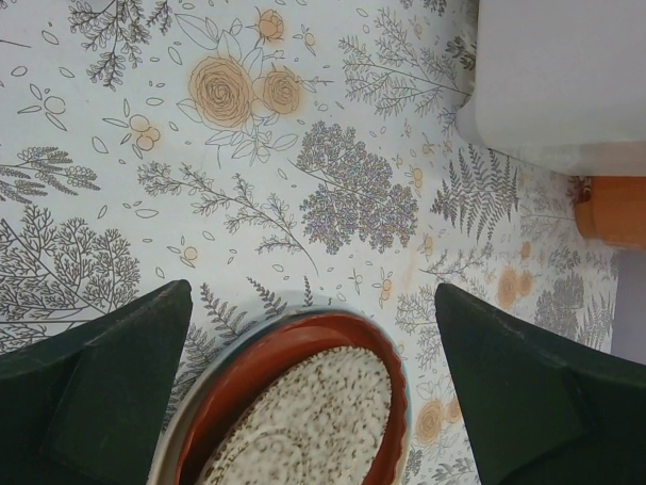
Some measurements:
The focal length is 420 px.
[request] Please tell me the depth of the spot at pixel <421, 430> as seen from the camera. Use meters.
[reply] ~0.373 meters
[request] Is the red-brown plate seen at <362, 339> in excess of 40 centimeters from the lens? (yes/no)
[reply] no
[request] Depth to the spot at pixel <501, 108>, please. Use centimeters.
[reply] ~33.3 centimeters
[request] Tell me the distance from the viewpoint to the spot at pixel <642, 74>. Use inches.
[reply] ~10.1 inches
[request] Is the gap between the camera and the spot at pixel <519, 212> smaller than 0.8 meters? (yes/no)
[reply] yes
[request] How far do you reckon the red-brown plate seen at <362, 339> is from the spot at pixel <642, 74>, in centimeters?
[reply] ~24.3 centimeters
